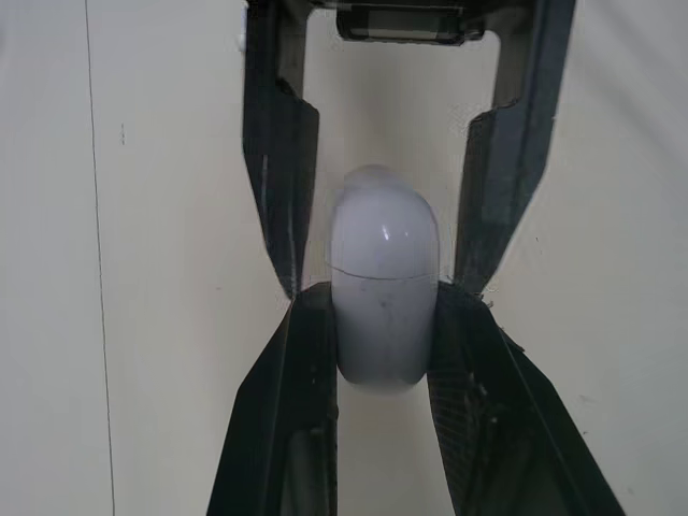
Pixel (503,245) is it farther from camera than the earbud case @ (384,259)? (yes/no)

Yes.

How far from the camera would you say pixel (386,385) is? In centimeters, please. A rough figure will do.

~8cm.

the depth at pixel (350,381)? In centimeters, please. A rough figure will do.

~8cm.

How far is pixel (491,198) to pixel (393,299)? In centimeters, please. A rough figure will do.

~4cm.

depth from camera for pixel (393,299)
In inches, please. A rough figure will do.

~3in.

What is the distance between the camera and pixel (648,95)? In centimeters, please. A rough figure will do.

~19cm.

